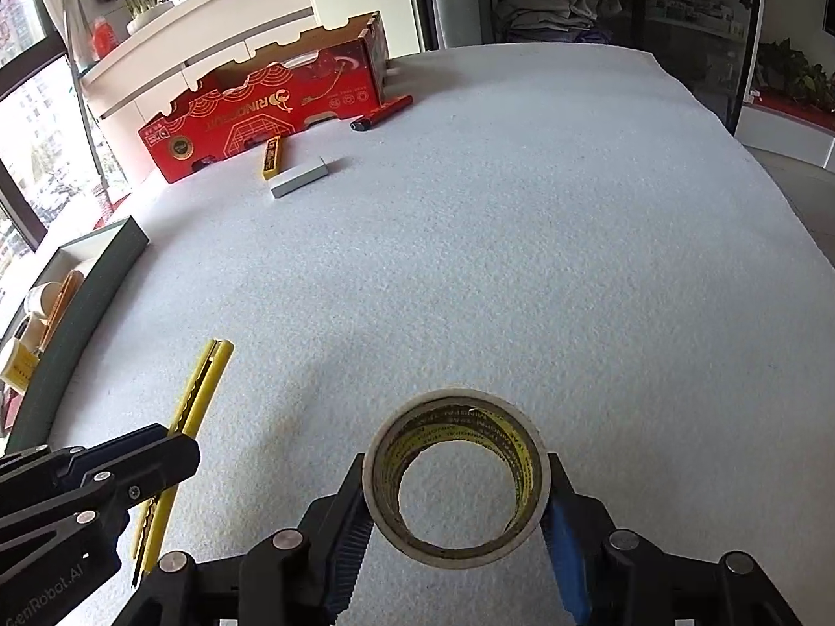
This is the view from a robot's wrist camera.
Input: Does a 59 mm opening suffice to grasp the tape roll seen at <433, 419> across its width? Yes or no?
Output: Yes.
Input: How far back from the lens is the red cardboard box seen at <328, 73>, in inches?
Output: The distance from the camera to the red cardboard box seen at <328, 73> is 12.2 in.
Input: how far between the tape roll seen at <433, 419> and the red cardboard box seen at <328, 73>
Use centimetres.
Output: The straight-line distance between the tape roll seen at <433, 419> and the red cardboard box seen at <328, 73> is 38.3 cm.
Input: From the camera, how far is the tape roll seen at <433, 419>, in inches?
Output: The camera is separated from the tape roll seen at <433, 419> by 4.4 in.
